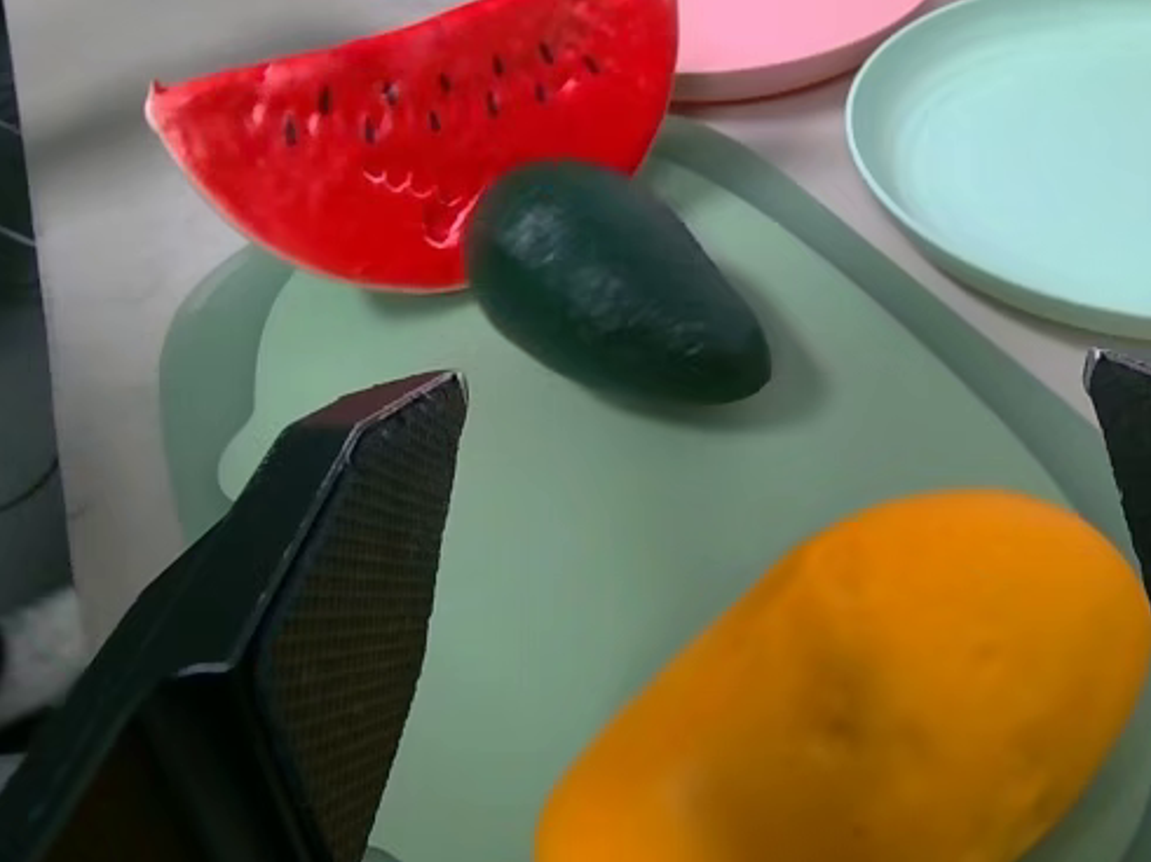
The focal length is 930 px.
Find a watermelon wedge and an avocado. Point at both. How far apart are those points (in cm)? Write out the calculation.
Watermelon wedge: pixel (352, 158), depth ≈ 27.0 cm
Avocado: pixel (587, 270), depth ≈ 23.2 cm
Difference in the image plane ≈ 8.1 cm
Depth difference = 27.0 − 23.2 = 3.8 cm
Distance = √(difference in the image plane² + depth difference²) = √(8.1² + 3.8²) = 8.9 cm
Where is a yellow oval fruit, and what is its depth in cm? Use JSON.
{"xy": [898, 710], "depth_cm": 14.0}
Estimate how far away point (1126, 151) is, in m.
0.310
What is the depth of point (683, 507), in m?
0.227
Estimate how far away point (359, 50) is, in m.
0.264
